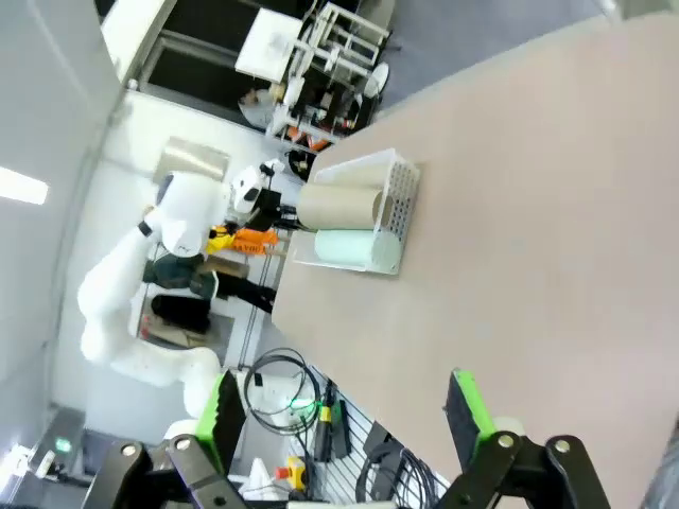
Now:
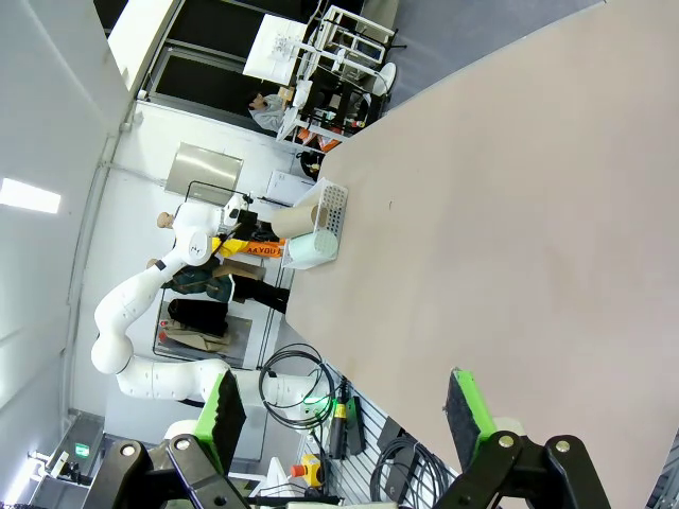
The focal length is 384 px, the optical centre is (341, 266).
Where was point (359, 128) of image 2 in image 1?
[348, 129]
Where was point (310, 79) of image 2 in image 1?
[302, 76]
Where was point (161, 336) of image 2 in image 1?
[144, 332]
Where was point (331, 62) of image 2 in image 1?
[324, 60]
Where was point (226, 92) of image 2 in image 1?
[217, 87]
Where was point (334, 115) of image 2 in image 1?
[325, 114]
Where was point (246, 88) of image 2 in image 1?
[237, 83]
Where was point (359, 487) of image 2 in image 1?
[344, 491]
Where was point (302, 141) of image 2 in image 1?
[291, 140]
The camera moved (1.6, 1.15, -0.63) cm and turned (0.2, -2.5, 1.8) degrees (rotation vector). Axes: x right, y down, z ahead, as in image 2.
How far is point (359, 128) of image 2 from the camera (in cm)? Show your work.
Match in image 1: (348, 129)
Lens distortion: small
Corrected for the turn = (348, 129) rotated by (-0.2, 2.5, -1.8) degrees = (360, 130)
Shift in y = 130 - 128 = 2 px, too small to triangulate
Depth ≈ 317.7 cm
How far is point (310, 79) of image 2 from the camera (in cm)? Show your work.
Match in image 1: (302, 76)
Lens distortion: too large to triangulate
Depth ≈ 300.5 cm
